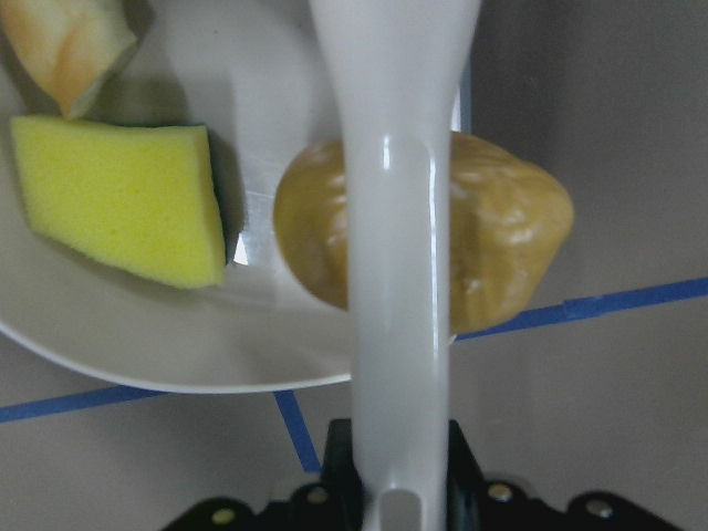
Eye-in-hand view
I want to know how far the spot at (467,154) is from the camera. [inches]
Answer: 5.7
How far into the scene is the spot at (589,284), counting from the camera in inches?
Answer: 8.8
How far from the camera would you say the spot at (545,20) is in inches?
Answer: 6.9
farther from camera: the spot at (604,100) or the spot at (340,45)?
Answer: spot at (604,100)
